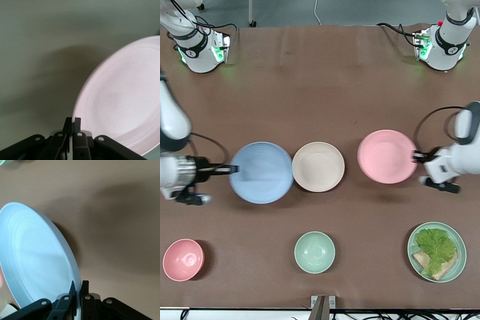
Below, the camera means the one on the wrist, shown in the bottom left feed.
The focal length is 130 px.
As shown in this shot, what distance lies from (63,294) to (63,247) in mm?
50

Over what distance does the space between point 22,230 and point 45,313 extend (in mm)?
171

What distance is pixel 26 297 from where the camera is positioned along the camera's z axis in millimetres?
264

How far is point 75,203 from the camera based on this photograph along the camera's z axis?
0.32 metres

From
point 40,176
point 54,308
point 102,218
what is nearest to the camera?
point 54,308

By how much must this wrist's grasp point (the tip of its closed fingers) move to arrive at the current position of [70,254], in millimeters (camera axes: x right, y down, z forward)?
(-12, -44, -12)

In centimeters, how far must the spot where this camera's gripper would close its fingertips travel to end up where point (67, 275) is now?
4.5

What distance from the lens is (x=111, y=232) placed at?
0.31 metres

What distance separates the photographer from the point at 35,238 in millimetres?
228

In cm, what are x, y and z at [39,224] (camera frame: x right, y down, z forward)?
(-6.4, -2.4, 20.9)

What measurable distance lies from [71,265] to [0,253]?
0.637 feet

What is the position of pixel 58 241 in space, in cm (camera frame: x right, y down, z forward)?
(-2.4, 0.1, 15.1)

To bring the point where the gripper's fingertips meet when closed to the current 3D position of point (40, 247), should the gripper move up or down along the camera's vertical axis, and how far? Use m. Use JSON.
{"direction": "up", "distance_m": 0.047}

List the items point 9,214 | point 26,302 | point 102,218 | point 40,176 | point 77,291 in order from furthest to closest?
point 40,176
point 102,218
point 26,302
point 9,214
point 77,291

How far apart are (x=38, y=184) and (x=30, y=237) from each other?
18.5cm

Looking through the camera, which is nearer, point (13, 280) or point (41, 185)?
point (13, 280)

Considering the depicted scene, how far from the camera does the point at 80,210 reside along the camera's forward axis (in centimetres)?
32.0

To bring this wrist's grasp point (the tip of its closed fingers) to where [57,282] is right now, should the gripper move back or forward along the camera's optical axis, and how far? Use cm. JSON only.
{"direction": "forward", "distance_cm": 5.9}

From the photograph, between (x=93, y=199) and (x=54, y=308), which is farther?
(x=93, y=199)

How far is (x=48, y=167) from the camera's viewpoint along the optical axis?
316mm

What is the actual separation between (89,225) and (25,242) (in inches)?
6.07

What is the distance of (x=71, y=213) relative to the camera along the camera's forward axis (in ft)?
1.10

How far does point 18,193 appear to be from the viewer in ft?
1.30

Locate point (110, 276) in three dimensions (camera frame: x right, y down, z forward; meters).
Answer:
(0.087, 0.105, 0.366)

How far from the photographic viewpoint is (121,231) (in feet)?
0.96

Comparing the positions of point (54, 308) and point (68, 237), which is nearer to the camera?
point (54, 308)

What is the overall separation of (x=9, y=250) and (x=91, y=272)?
0.753 feet
